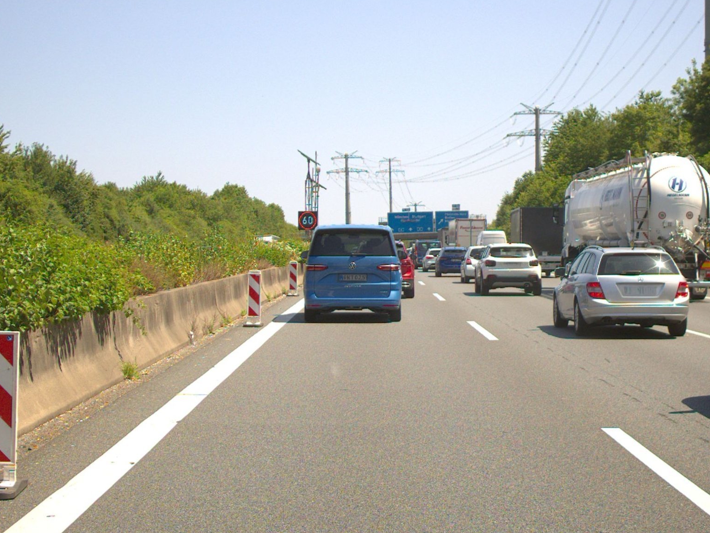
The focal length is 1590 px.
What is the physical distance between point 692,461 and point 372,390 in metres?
5.52

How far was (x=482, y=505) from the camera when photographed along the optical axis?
30.5ft

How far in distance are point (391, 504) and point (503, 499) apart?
0.68 meters

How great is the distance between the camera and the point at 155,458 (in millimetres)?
11305

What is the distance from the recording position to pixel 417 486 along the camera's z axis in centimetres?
999

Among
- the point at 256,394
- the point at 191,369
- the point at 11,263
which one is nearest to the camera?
the point at 11,263

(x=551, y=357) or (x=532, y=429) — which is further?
(x=551, y=357)

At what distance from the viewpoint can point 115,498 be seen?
9.51 m

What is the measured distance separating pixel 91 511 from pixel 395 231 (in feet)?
69.6

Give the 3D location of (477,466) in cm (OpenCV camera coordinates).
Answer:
(85, 136, 1094)

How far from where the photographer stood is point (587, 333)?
87.0 ft

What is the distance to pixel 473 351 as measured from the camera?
21856mm

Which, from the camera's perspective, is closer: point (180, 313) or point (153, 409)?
point (153, 409)

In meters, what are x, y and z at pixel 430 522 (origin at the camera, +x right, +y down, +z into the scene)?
(0.41, 1.40, 8.73)

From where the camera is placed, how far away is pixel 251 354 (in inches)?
845

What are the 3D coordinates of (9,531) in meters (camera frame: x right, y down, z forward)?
(-1.84, 1.40, 8.48)

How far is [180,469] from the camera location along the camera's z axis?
35.1ft

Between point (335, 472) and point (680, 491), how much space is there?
231 cm

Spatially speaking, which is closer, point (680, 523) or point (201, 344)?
point (680, 523)

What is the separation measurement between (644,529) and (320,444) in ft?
12.8

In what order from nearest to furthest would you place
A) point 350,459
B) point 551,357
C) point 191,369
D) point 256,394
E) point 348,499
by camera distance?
point 348,499 < point 350,459 < point 256,394 < point 191,369 < point 551,357

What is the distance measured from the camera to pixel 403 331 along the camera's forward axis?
27.2m

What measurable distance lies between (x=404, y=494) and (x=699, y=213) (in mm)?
31280
